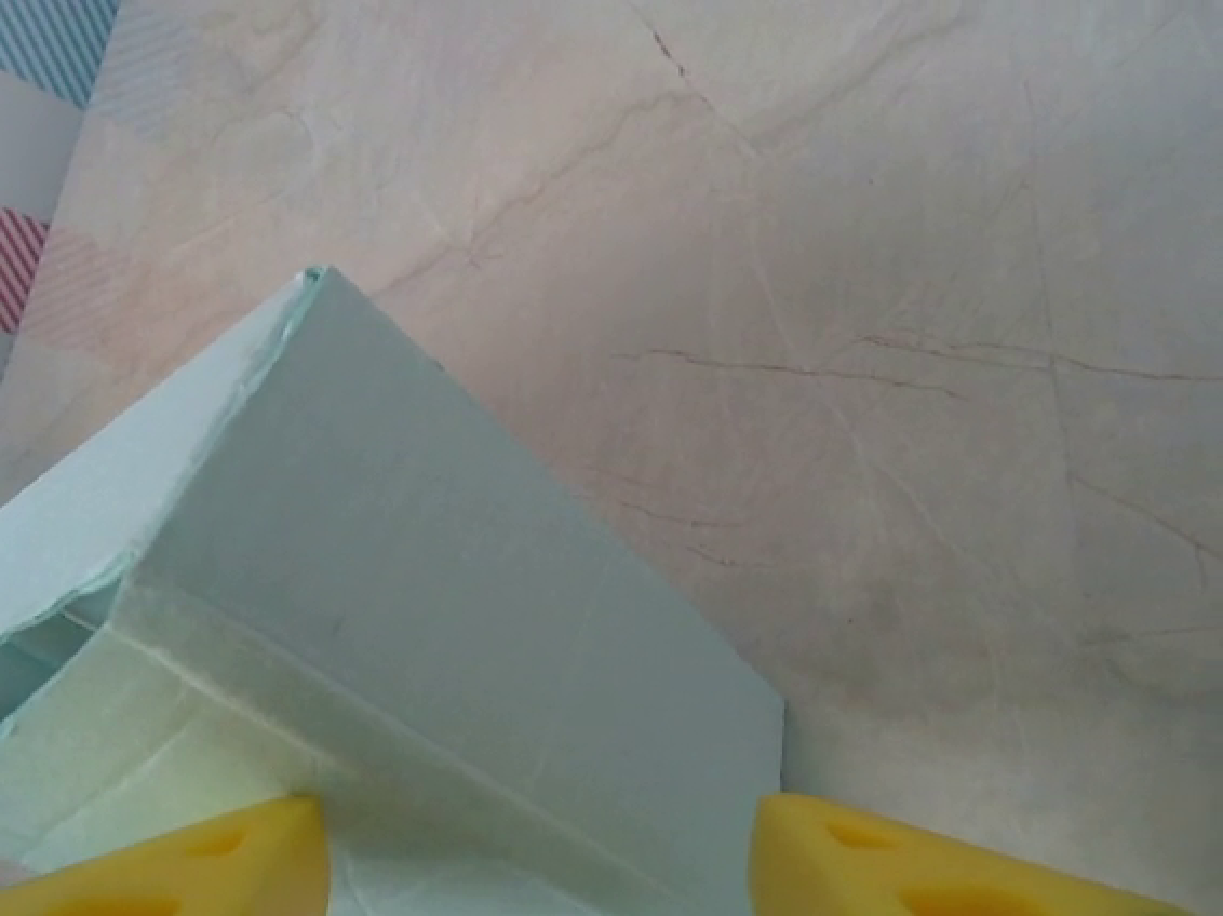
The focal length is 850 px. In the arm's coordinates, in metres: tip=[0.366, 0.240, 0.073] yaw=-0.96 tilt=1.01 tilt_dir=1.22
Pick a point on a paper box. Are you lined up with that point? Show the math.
Paper box: pixel (446, 627)
Where the gripper would land if lowered straight down: (544, 840)
Error right in the picture ≈ -0.001 m
Error up in the picture ≈ 0.023 m
Picture right, in the arm's axes = (cos(yaw), sin(yaw)) = (cos(-0.96), sin(-0.96)) = (0.574, -0.819)
Picture up, in the arm's axes = (-sin(yaw), cos(yaw)) = (0.819, 0.574)
Move = error right × picture right + error up × picture up = -0.001 × (0.574, -0.819) + 0.023 × (0.819, 0.574) = (0.018, 0.014) m
New position = tip + move = (0.366, 0.240) + (0.018, 0.014) = (0.384, 0.254) m
Distance to move = √(0.018² + 0.014²) = 0.023 m
Lined up (within 0.02 m)? 0.023 ≥ 0.02, so no
